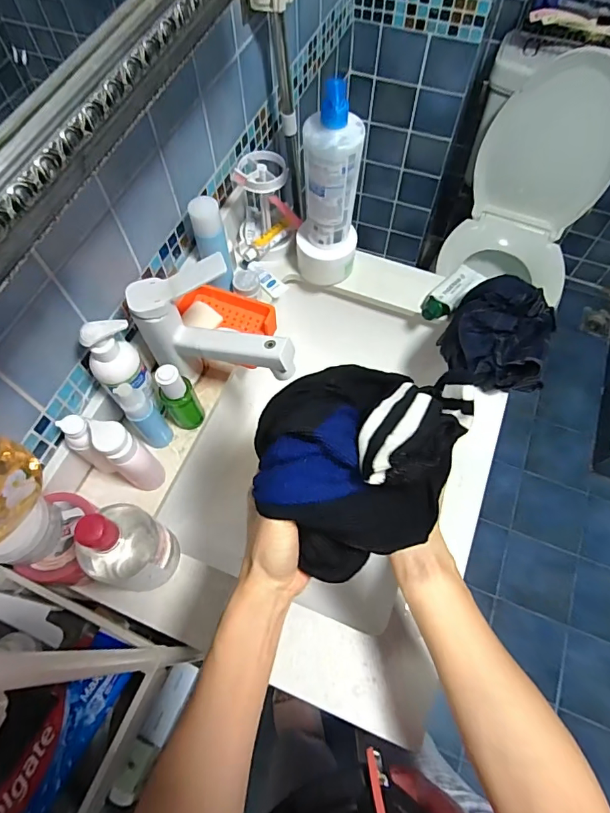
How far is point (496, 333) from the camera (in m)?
0.57
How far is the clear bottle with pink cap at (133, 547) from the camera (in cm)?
45.4
